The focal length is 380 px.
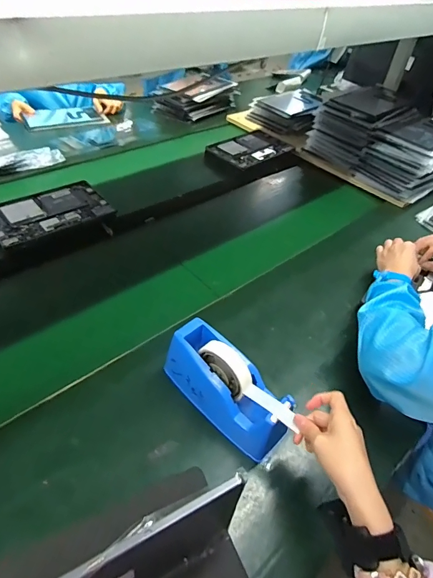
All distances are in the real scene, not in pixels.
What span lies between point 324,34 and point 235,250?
420mm

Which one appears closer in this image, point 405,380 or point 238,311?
point 405,380

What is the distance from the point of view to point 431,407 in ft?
1.791

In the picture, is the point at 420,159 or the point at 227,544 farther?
the point at 420,159

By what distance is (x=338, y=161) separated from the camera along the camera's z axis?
1.184 meters

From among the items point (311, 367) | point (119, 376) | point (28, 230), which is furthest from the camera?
point (28, 230)

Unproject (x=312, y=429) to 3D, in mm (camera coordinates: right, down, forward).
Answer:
(116, 169, 454)

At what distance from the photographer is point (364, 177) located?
3.741 ft

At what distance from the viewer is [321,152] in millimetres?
1215

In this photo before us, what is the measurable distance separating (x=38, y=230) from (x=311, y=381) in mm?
627

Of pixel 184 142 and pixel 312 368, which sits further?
pixel 184 142

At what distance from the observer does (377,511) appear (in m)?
0.375

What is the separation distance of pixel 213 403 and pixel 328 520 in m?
0.197

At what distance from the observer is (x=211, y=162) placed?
4.144ft

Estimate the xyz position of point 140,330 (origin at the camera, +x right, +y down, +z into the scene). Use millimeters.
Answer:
(-140, 75, 688)

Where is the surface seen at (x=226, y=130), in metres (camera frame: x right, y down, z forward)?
(0.037, -0.577, 1.378)

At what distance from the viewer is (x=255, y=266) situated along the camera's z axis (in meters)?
0.809

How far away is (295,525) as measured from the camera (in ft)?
1.585

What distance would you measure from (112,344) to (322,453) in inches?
15.79

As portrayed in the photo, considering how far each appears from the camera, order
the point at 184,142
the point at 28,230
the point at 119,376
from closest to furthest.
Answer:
the point at 119,376, the point at 28,230, the point at 184,142

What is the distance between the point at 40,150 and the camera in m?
1.049

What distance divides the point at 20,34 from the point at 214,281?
0.531 metres

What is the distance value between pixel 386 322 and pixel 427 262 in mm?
348
